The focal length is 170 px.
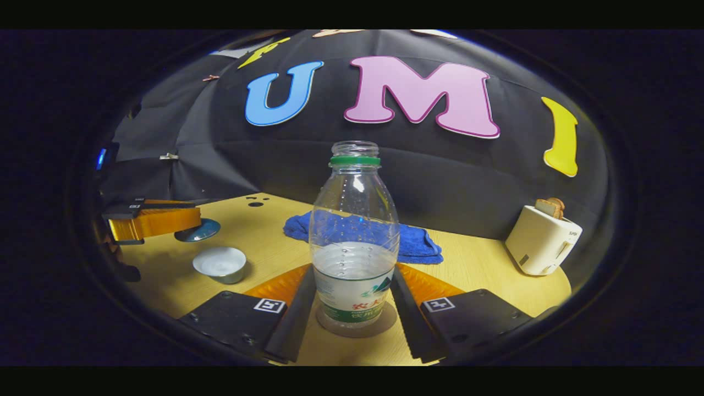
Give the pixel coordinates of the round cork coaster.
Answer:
[379,329]

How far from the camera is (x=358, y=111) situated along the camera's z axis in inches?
14.85

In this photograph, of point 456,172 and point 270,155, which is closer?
point 456,172

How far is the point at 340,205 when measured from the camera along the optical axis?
10.2cm

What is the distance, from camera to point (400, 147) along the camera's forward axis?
403 mm

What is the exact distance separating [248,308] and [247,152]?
26.40 inches

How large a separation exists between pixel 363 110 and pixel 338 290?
462mm

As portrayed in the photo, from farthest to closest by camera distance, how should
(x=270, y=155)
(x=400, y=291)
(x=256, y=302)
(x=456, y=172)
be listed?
(x=270, y=155) → (x=456, y=172) → (x=400, y=291) → (x=256, y=302)

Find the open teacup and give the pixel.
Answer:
(220, 263)

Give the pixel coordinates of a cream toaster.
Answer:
(542, 239)

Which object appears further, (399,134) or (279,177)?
(279,177)

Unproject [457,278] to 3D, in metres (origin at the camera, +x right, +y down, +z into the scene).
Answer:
(0.192, 0.138, 0.230)

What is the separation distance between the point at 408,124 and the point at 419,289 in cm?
42.2

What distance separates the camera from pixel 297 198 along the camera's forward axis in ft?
2.091

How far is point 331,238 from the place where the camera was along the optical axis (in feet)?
0.334

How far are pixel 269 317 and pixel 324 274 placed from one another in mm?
57

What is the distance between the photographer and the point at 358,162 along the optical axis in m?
0.101

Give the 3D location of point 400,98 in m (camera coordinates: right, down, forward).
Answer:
(0.125, -0.334, 0.314)

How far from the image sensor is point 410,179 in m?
0.443

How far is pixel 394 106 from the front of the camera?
339mm

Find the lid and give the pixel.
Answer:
[198,231]
